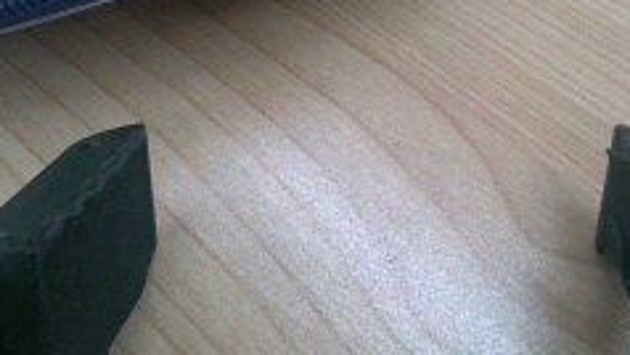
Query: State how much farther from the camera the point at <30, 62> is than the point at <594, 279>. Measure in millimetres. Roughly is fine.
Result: 20 mm
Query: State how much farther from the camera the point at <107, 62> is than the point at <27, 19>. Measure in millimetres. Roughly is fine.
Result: 27 mm
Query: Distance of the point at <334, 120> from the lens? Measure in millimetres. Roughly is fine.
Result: 113 mm
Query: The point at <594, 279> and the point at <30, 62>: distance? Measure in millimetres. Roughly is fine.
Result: 118 mm
